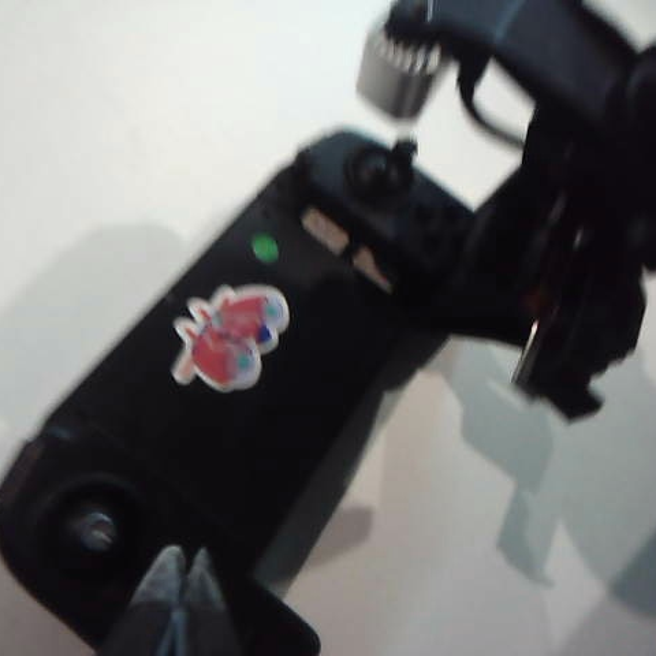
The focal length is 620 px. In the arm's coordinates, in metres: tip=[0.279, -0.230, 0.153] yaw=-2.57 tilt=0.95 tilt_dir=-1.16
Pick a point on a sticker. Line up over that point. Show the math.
Sticker: pixel (228, 331)
Where the gripper would land: (126, 593)
Error right in the image ≈ 0.027 m
Error up in the image ≈ 0.088 m
Image right, in the arm's axes = (cos(yaw), sin(yaw)) = (cos(-2.57), sin(-2.57)) = (-0.841, -0.541)
Image up, in the arm's axes = (-sin(yaw), cos(yaw)) = (0.541, -0.841)
Move = error right × image right + error up × image up = 0.027 × (-0.841, -0.541) + 0.088 × (0.541, -0.841) = (0.025, -0.089) m
Target = tip + move = (0.279, -0.230) + (0.025, -0.089) = (0.304, -0.319) m
Distance to move = √(0.025² + (-0.089)²) = 0.092 m
Already lined up (within 0.02 m)? 0.092 ≥ 0.02, so no
